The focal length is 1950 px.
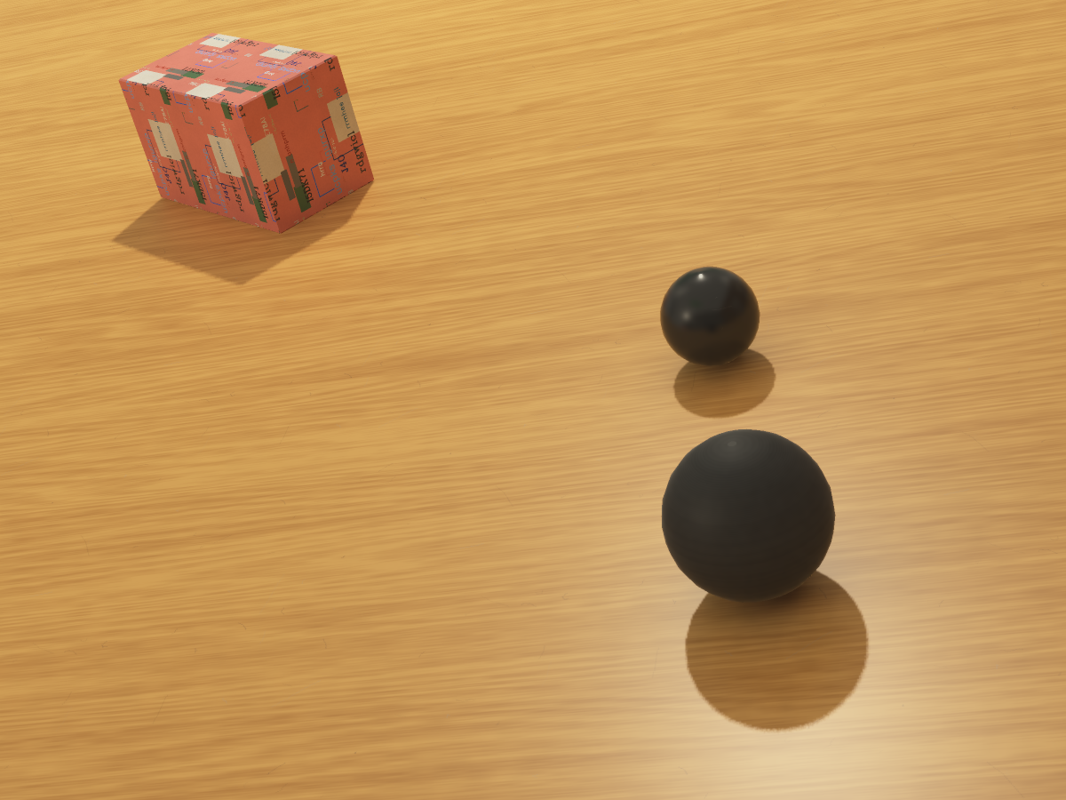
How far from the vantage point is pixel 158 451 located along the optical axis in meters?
0.83

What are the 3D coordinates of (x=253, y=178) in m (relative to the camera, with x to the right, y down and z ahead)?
(-0.142, -0.113, 0.994)

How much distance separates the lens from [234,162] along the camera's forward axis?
1000mm

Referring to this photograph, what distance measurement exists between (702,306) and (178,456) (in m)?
0.23

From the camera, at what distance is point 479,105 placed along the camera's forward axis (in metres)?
1.09

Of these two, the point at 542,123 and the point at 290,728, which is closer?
the point at 290,728

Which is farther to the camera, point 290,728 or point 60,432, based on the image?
point 60,432

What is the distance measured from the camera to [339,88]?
1.01 meters

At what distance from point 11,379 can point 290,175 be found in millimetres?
176

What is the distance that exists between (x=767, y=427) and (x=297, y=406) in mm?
216

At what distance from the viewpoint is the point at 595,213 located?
936 mm

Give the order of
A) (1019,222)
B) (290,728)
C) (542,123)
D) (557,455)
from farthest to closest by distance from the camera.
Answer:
(542,123)
(1019,222)
(557,455)
(290,728)

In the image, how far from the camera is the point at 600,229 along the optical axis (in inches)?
36.19

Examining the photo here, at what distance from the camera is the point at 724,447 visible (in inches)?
24.66

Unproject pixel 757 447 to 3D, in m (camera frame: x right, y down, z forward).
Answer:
(0.072, 0.015, 0.624)

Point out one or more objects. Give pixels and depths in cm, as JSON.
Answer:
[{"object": "ball", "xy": [748, 516], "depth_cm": 61.3}]

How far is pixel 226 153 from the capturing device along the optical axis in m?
1.00

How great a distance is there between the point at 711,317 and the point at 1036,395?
0.419ft
